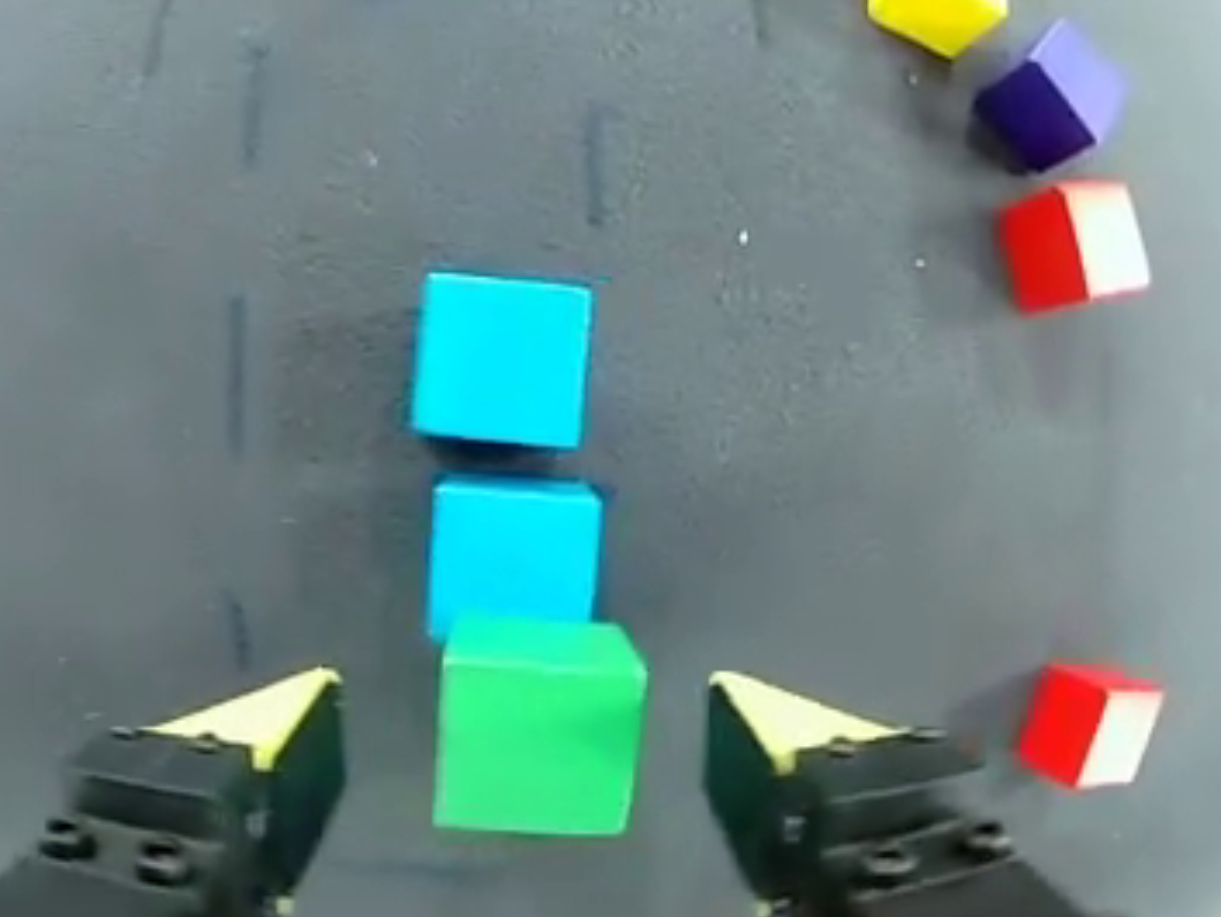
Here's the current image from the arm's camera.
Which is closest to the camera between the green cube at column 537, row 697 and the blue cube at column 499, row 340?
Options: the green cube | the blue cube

the green cube

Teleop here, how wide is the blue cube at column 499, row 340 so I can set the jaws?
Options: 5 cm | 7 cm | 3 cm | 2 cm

3 cm

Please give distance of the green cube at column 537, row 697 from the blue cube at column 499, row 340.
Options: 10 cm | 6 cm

6 cm

